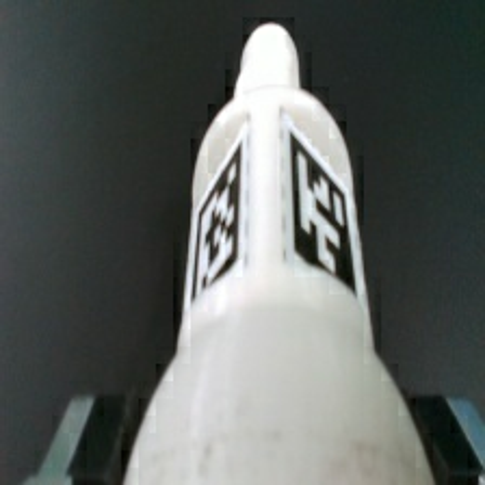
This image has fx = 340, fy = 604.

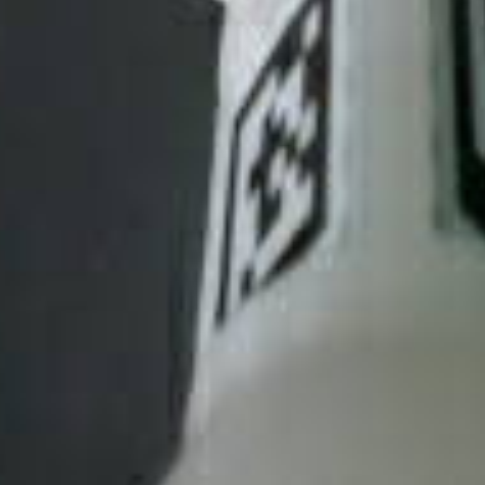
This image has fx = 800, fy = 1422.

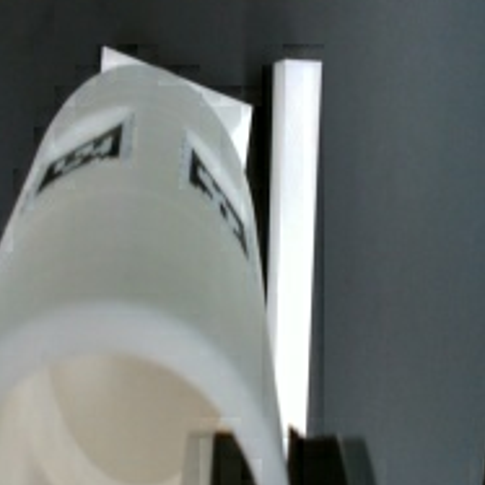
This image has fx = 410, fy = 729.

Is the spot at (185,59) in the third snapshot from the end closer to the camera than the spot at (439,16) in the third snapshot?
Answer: Yes.
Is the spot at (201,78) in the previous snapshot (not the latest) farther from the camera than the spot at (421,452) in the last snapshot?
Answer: No.
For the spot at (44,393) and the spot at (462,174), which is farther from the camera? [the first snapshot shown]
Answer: The spot at (462,174).
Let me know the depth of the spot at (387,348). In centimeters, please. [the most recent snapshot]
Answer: 27.9 centimeters.
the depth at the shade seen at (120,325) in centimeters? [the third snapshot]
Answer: 7.2 centimeters.
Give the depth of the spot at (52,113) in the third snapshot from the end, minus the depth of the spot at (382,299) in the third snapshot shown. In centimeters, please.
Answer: -14.3 centimeters.
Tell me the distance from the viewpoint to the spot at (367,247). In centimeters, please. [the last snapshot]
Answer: 26.9 centimeters.
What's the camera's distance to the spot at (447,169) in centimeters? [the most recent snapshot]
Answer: 27.1 centimeters.
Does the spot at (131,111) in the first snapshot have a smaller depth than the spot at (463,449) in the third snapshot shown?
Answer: Yes.
